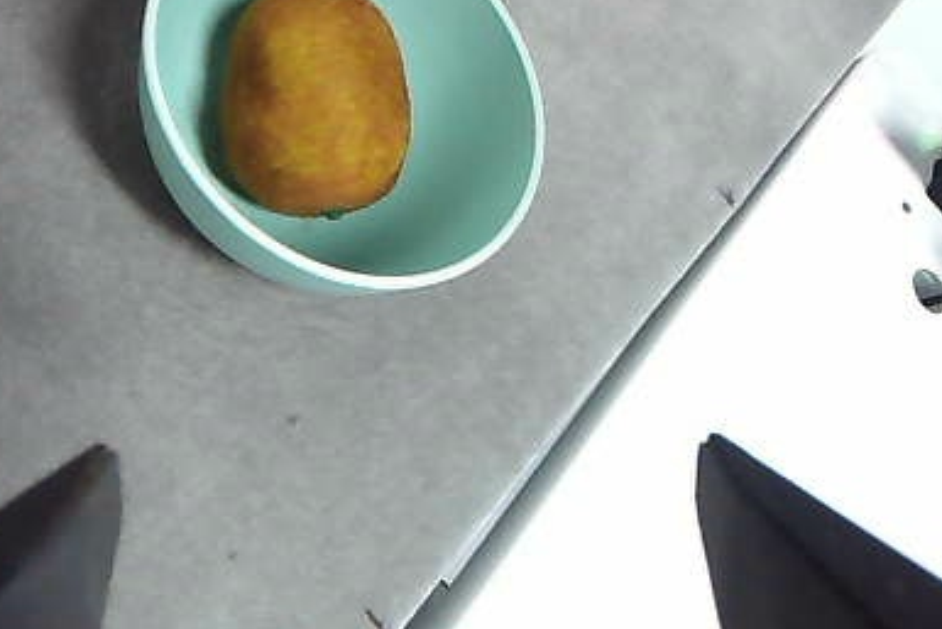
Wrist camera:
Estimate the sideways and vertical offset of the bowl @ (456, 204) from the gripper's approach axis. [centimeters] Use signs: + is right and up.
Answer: [+1.2, -4.6]
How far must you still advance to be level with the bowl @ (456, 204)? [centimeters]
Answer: 20.8
